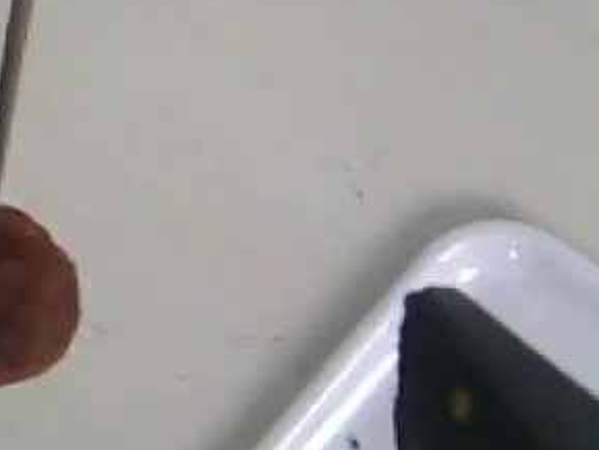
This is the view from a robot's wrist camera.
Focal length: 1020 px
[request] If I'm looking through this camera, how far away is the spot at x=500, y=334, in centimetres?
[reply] 10.9cm.
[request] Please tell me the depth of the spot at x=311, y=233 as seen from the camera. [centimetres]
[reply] 39.2cm.
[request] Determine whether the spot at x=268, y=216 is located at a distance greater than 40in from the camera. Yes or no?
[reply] No.
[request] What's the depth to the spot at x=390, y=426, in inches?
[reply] 14.2in.
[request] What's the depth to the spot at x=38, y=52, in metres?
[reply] 0.450m.
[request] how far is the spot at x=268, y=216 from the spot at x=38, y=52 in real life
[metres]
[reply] 0.139m.
